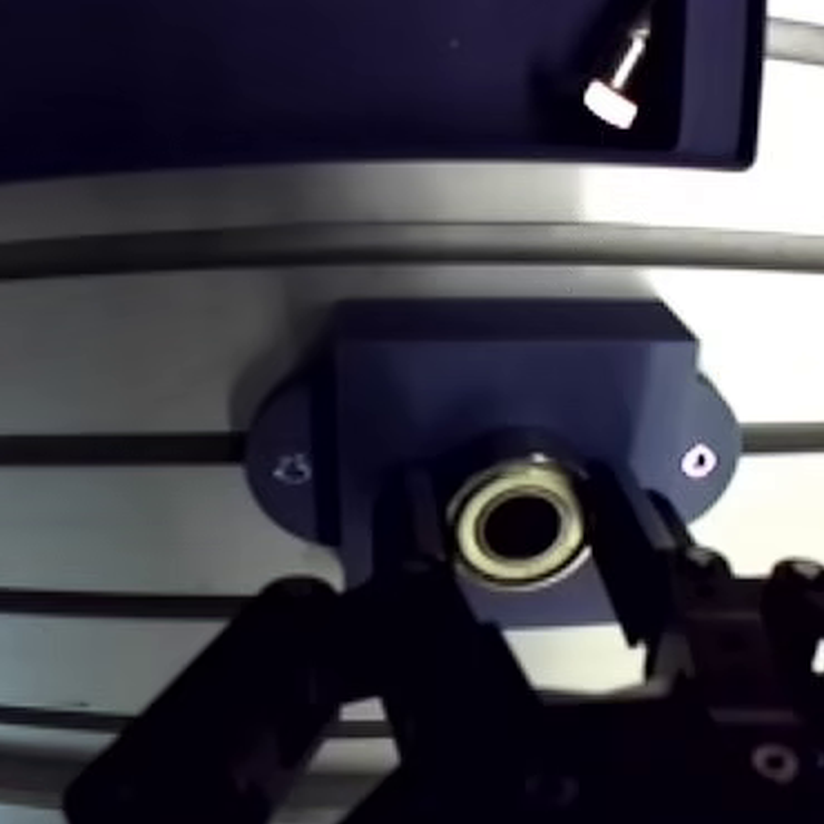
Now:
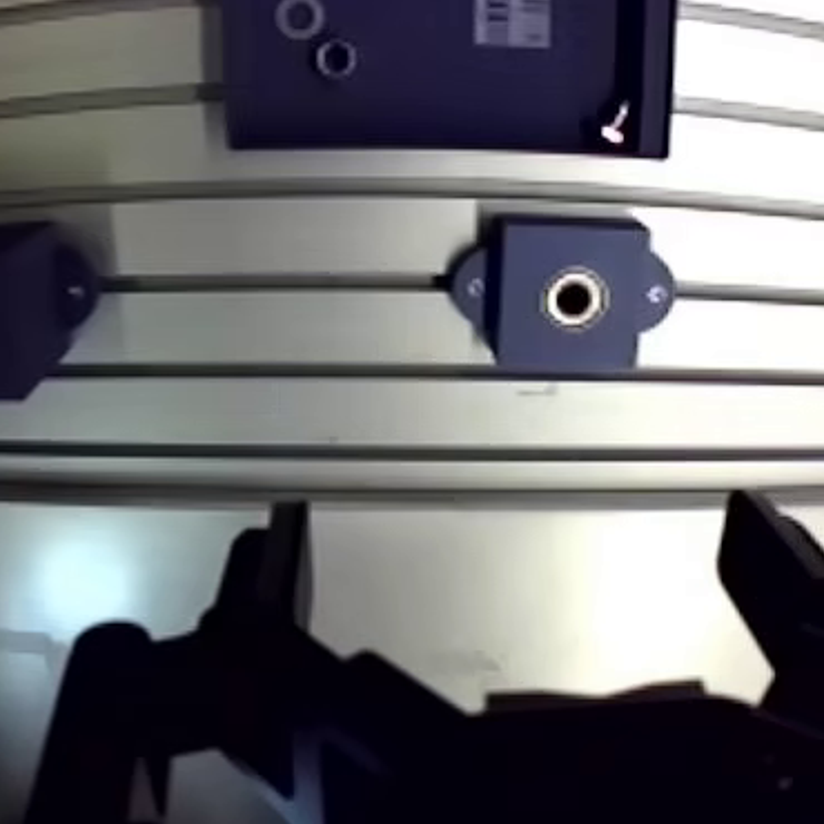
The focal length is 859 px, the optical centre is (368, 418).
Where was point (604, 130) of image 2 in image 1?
[590, 94]
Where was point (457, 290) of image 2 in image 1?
[257, 468]
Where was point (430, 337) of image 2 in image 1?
[216, 552]
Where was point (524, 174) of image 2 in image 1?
[396, 207]
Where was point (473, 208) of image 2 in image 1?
[277, 290]
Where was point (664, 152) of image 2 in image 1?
[744, 151]
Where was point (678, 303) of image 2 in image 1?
[742, 468]
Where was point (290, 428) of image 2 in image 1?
[9, 684]
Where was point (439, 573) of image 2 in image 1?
out of view
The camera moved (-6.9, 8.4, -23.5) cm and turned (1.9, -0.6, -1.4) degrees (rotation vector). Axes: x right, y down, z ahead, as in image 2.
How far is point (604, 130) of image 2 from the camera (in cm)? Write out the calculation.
In image 1: (590, 94)
Lens distortion: too large to triangulate
Depth ≈ 38.1 cm
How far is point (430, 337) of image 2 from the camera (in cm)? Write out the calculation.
In image 1: (216, 552)
Lens distortion: small
Without the rotation = (216, 552) rotated by (-1.9, 0.6, 1.4) degrees = (221, 577)
Shift in y = 577 - 337 = 240 px
Pixels from centre = 577 - 418 = 159 px
Depth = (focal length · move down - pixels from centre · move ahead) / shift = (859 · 8.4 - 159 · (-23.5)) / 240 = (7215.6 - (-3736.5)) / 240 = 10952.1 / 240 = 45.6 cm
